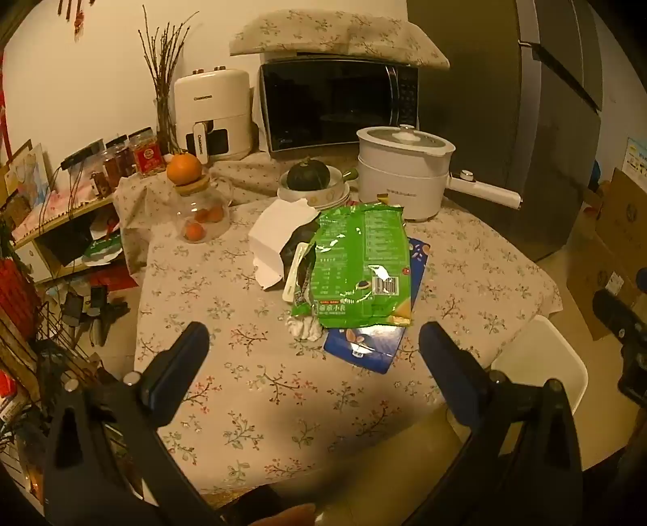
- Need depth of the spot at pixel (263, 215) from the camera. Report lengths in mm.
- ~475 millimeters.
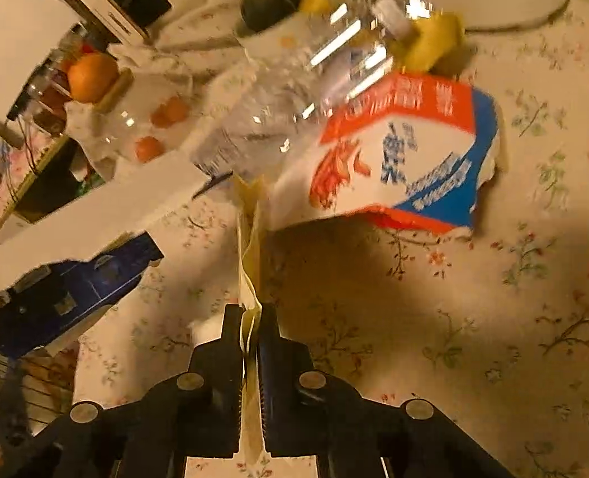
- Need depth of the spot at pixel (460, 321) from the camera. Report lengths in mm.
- ~173 millimeters.
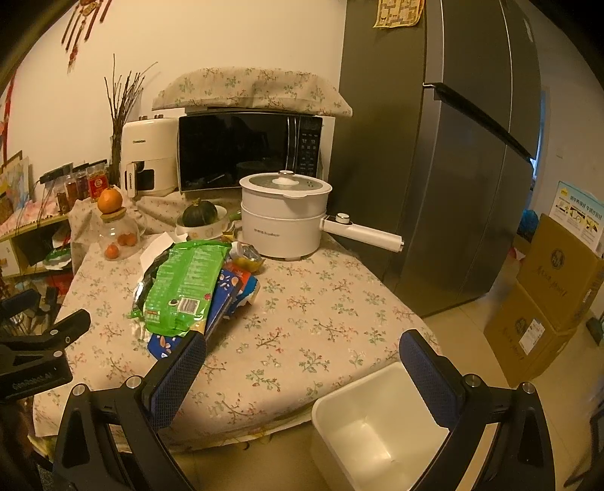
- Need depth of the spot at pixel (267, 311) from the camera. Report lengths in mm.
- ~424 millimeters.
